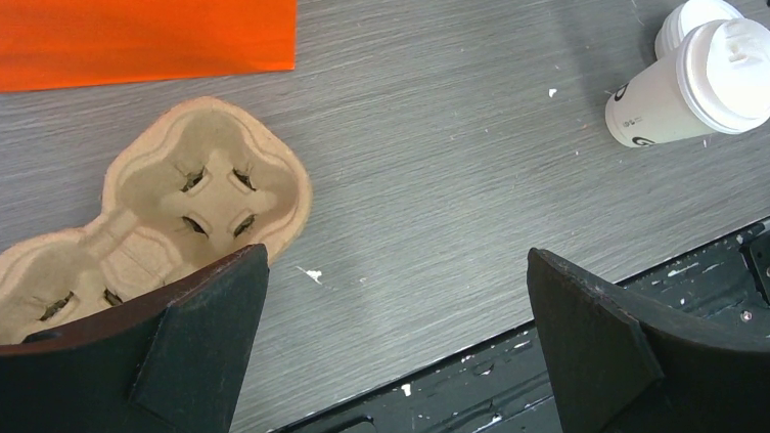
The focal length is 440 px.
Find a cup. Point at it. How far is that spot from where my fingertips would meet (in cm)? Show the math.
Where the fingertips would meet: pixel (396, 256), depth ≈ 14.9 cm
Cup: pixel (709, 90), depth ≈ 32.6 cm
Forward = object depth − fingertip depth = 32.6 − 14.9 = 17.7 cm
Right of the fingertips ≈ 23.0 cm
Down from the fingertips ≈ -10.2 cm
Distance = √(forward² + right² + down²) = √(17.7² + 23.0² + (-10.2)²) = 30.8 cm
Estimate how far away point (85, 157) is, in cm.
32.0
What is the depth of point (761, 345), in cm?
6.7
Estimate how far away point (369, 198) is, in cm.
36.8
